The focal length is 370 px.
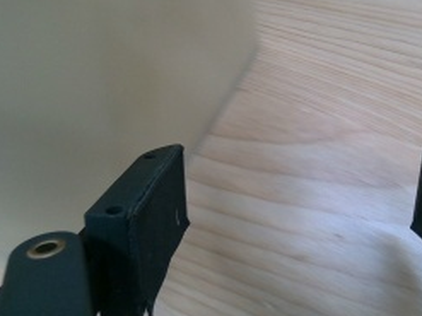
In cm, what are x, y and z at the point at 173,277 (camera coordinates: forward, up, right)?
(12.3, -3.8, -1.1)

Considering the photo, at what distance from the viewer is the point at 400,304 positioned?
102 mm

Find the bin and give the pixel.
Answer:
(64, 52)

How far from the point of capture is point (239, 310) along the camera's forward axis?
0.11 metres

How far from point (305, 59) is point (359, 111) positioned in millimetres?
38

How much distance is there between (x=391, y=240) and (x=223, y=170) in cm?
6.4

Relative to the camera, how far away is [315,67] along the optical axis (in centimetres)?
15.7

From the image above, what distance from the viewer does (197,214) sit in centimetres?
13.3

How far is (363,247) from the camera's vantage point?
0.370 ft

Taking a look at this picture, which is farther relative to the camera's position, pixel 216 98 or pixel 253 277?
pixel 216 98

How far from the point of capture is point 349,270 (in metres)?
0.11

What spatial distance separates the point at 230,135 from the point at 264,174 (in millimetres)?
23

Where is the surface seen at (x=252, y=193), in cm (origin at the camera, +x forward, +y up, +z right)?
(13.2, -1.3, 1.5)

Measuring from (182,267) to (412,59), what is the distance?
12.6 cm

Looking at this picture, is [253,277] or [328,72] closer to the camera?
[253,277]

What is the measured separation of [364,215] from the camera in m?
0.12

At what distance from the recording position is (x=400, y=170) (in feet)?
0.40
